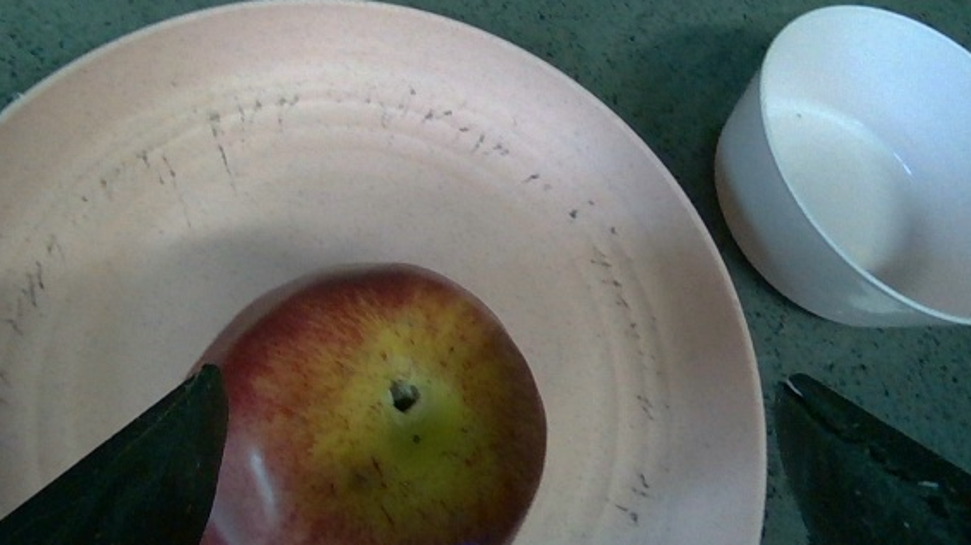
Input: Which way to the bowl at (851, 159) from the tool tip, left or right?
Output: Right, I think.
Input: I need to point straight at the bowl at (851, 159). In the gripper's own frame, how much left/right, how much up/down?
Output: Move the gripper 0.159 m right and 0.036 m down.
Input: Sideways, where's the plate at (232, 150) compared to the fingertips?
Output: 0.071 m left, more or less.
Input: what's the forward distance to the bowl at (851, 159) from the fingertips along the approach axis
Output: About 0.178 m along the axis.
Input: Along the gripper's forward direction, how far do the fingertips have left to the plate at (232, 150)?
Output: 0.121 m in the pointing direction.
